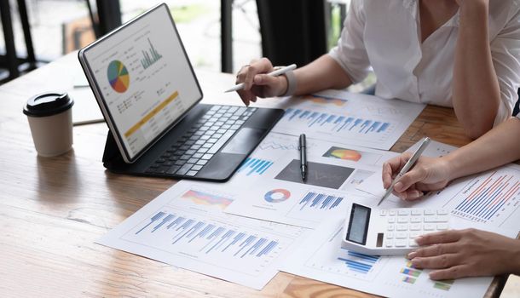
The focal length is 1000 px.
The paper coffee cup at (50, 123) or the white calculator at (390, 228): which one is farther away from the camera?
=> the paper coffee cup
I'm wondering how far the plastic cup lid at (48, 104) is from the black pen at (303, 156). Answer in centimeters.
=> about 44.8 cm
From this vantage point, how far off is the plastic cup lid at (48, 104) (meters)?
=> about 1.718 m
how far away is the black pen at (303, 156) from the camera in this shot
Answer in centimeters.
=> about 167.8 cm
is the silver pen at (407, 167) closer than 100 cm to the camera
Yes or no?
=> no
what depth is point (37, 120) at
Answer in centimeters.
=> about 171.7 cm
